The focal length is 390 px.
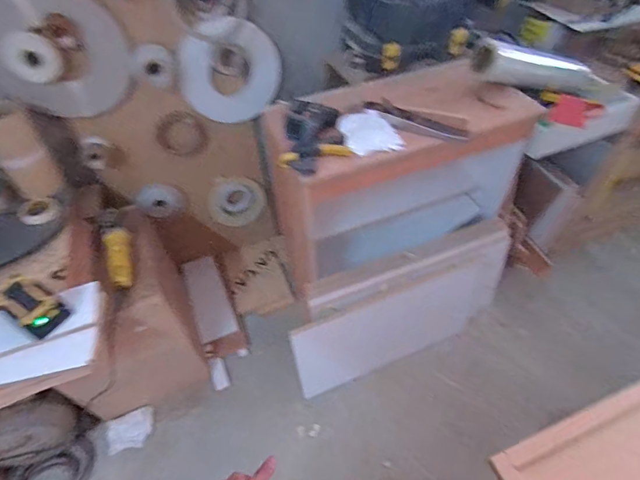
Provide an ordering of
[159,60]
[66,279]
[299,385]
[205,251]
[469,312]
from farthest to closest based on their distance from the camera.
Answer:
[205,251]
[469,312]
[299,385]
[159,60]
[66,279]

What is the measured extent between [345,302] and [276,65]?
0.914m

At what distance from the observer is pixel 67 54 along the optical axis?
1211mm

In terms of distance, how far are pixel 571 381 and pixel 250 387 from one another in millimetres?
1304

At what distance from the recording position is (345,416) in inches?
56.72

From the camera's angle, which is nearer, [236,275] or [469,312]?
[469,312]

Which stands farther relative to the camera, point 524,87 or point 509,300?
point 509,300

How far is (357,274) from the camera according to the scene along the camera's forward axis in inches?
55.03

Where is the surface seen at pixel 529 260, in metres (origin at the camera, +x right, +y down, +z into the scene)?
(0.908, 0.088, 1.691)

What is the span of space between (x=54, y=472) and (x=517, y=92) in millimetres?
2011

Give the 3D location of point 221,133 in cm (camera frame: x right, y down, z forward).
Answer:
(-40.6, -43.7, 160.0)

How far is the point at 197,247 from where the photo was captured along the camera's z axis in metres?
1.852

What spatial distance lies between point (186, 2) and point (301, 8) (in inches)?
14.95

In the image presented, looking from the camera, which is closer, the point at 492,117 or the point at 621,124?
the point at 492,117

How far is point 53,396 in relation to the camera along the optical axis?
1246 mm

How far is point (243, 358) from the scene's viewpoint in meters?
1.621

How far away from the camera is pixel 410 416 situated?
1572mm

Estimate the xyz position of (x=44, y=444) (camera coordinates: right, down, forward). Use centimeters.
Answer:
(-87.7, 65.0, 124.4)

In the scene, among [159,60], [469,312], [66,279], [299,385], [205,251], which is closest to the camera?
[66,279]

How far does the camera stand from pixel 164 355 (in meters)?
1.563

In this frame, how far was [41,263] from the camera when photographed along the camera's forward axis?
1.078 meters

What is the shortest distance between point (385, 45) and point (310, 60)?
1.015ft

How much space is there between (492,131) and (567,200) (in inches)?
27.73
